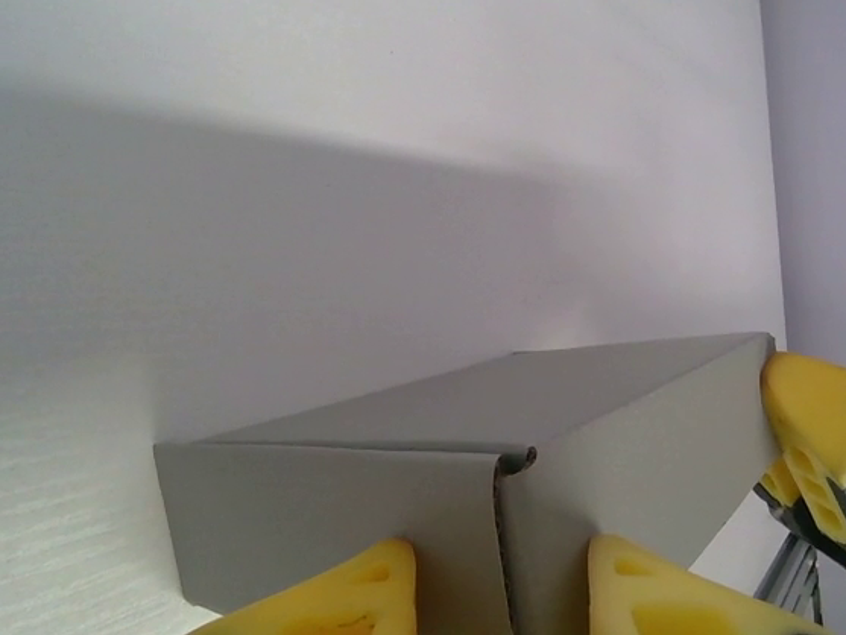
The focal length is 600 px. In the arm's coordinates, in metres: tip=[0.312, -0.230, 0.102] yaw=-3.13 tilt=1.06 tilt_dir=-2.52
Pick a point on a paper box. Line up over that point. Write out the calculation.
Paper box: at (350, 500)
Where the gripper would land: (494, 576)
Gap right in the image ≈ -0.009 m
Gap up in the image ≈ 0.011 m
Image right, in the arm's axes = (cos(yaw), sin(yaw)) = (cos(-3.13), sin(-3.13)) = (-1.000, -0.012)
Image up, in the arm's axes = (-sin(yaw), cos(yaw)) = (0.012, -1.000)
Move = gap right × image right + gap up × image up = -0.009 × (-1.000, -0.012) + 0.011 × (0.012, -1.000) = (0.009, -0.011) m
Target = tip + move = (0.312, -0.230) + (0.009, -0.011) = (0.321, -0.241) m
Distance to move = √(0.009² + (-0.011)²) = 0.014 m
Lined up to begin with (within 0.02 m)? 0.014 < 0.02, so yes
